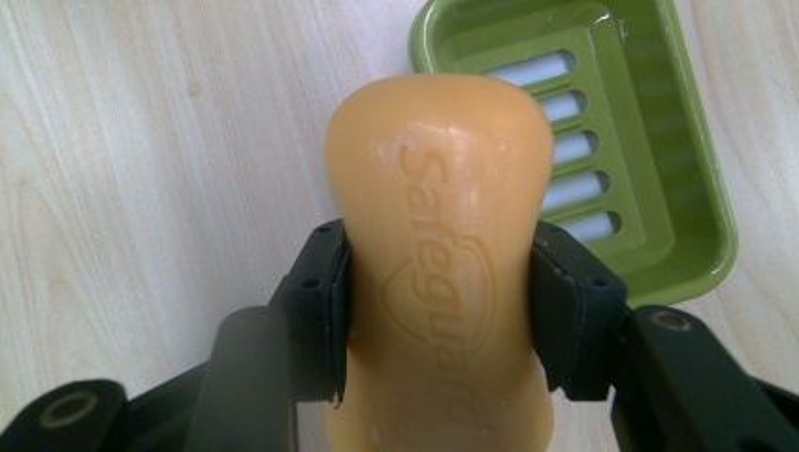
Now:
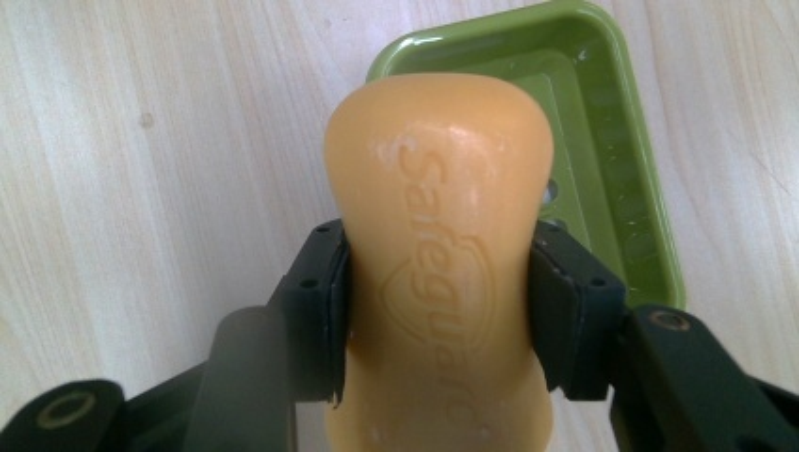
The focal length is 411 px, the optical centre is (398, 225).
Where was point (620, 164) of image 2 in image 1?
[664, 110]
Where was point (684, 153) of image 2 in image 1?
[727, 102]
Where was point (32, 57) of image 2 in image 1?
[86, 34]
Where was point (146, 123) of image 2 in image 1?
[193, 92]
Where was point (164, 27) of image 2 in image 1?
out of view
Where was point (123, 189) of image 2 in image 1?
[173, 156]
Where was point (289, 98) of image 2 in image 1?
[329, 63]
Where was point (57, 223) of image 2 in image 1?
[113, 191]
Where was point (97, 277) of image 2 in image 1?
[151, 242]
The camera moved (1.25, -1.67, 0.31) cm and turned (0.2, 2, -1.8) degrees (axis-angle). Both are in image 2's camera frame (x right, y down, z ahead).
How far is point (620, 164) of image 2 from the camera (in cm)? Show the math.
Match in image 1: (664, 110)
Lens distortion: small
Corrected for the turn = (664, 110) rotated by (-0.2, -2, 1.8) degrees = (647, 122)
Disparity in y = 122 - 164 = -42 px
Pixels from centre = 122 - 225 = -103 px
Depth = (focal length * move down - pixels from centre * move ahead) / disparity = (411 * (-1.67) - (-103) * 0.31) / (-42) = (-686.37 - (-31.93)) / (-42) = -654.44 / (-42) = 15.6 cm
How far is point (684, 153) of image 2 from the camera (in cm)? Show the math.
Match in image 1: (727, 102)
Lens distortion: small
Corrected for the turn = (727, 102) rotated by (-0.2, -2, 1.8) degrees = (707, 117)
Disparity in y = 117 - 153 = -36 px
Pixels from centre = 117 - 225 = -108 px
Depth = (focal length * move down - pixels from centre * move ahead) / disparity = (411 * (-1.67) - (-108) * 0.31) / (-36) = (-686.37 - (-33.48)) / (-36) = -652.89 / (-36) = 18.1 cm
